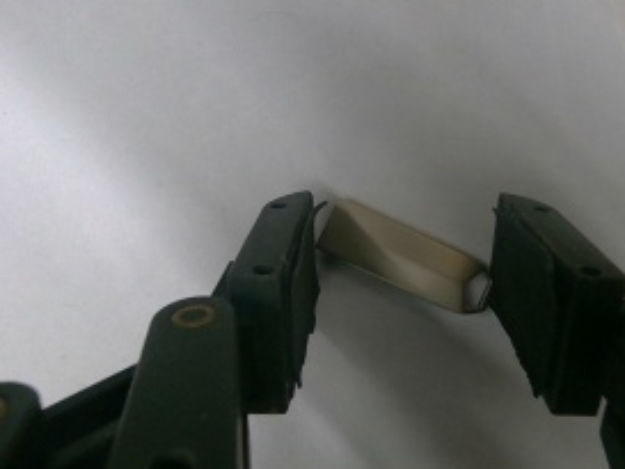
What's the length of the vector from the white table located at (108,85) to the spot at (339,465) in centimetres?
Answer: 10 cm
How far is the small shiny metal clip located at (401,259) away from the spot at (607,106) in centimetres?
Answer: 6 cm
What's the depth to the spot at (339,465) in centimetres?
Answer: 11 cm
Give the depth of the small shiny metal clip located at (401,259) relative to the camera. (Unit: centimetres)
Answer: 10 cm
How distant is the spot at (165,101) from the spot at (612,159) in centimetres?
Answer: 11 cm
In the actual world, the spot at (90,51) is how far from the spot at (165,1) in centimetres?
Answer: 2 cm
